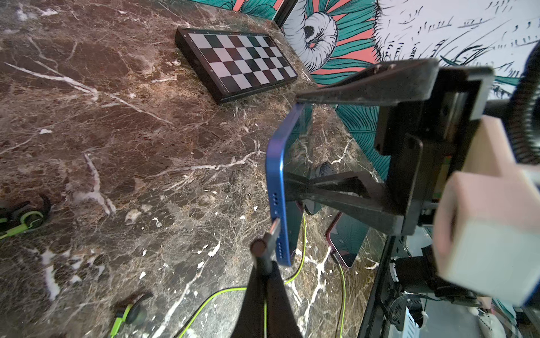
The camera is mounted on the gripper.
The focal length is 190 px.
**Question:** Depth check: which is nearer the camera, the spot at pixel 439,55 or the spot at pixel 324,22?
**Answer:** spot at pixel 439,55

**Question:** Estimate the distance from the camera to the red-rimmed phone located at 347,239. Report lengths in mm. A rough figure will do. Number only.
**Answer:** 383

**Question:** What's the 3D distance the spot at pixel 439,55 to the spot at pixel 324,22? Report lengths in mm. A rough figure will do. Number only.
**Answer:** 346

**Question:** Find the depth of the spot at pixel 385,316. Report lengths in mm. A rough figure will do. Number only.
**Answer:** 361

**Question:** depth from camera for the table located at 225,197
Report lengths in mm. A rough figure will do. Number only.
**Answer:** 283

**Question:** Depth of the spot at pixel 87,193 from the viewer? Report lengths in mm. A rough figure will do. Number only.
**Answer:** 198

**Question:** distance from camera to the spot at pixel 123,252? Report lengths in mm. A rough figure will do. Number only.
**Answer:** 195

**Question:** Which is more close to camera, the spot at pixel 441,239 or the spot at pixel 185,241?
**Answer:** spot at pixel 441,239

